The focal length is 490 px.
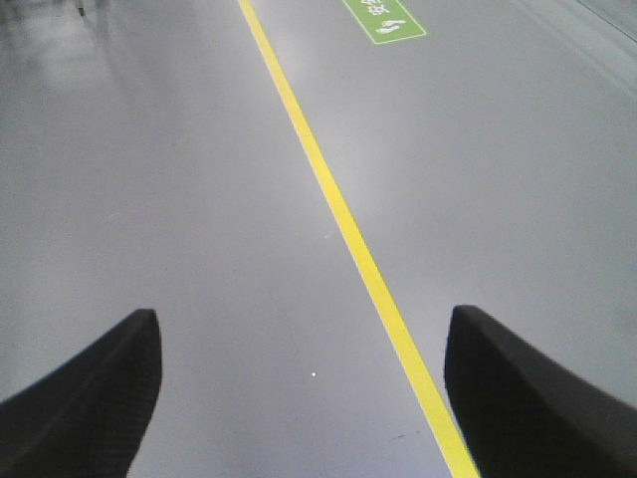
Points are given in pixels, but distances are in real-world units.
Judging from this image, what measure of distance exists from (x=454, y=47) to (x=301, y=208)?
43.97 inches

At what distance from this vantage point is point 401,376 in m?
1.168

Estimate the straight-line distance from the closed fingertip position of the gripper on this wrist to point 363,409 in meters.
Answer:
1.087

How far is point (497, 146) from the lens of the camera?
5.553 ft

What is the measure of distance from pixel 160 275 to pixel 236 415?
463 millimetres

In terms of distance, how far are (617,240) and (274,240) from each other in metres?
0.982

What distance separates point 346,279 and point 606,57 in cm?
154.8

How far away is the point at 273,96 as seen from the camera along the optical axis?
6.330 feet

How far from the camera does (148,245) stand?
1.460 metres

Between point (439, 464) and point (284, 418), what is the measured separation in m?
0.343

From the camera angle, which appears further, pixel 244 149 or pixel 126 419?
pixel 244 149

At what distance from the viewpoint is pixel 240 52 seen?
2.149 metres

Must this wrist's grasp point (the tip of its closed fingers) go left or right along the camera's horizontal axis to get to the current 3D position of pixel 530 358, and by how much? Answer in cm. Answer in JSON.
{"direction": "right", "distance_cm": 6.0}

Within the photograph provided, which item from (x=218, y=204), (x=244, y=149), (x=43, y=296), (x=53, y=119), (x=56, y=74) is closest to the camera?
(x=43, y=296)

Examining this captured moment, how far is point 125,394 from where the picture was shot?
0.087 m

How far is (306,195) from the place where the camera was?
156.8cm

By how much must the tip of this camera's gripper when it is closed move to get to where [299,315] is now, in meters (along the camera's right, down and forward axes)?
(-0.022, 0.228, 1.165)

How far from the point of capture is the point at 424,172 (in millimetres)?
1620

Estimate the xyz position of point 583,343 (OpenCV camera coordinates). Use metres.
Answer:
(0.674, 0.309, 1.211)

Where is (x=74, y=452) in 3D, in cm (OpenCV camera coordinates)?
(-3.2, 3.2, 6.7)

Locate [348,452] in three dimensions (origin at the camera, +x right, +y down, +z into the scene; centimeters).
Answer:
(8.9, 50.7, 106.2)

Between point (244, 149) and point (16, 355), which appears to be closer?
point (16, 355)

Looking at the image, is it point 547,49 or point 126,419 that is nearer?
point 126,419

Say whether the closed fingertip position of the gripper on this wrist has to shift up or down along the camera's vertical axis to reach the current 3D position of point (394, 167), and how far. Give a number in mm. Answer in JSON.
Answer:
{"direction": "up", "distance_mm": 192}

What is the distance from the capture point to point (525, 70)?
198.7 cm

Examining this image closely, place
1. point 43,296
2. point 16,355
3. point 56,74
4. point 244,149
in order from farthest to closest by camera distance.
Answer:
point 56,74
point 244,149
point 43,296
point 16,355

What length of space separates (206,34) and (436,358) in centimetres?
186.9
